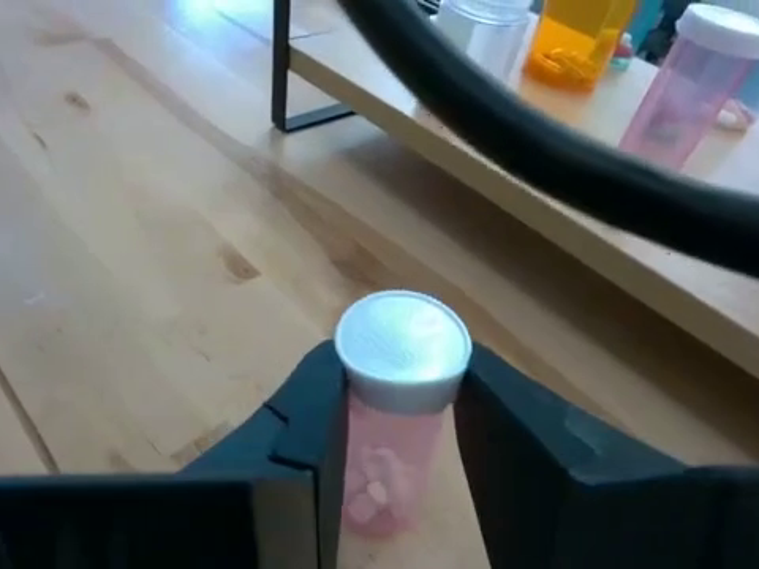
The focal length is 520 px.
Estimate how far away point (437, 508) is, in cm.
14.3
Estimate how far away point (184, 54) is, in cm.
32.5
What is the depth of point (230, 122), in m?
0.27
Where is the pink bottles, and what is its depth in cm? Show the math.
Position in the image: (691, 87)
Edge pixels: (659, 69), (725, 102)
Span in the image = √((725 − 659)² + (102 − 69)²) = 74 px
Real span ≈ 2.2 cm
Depth = focal length × real span ÷ span in the image = 520 × 2.2 ÷ 74 = 15.5 cm
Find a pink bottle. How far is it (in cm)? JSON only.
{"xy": [391, 419], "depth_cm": 9.6}
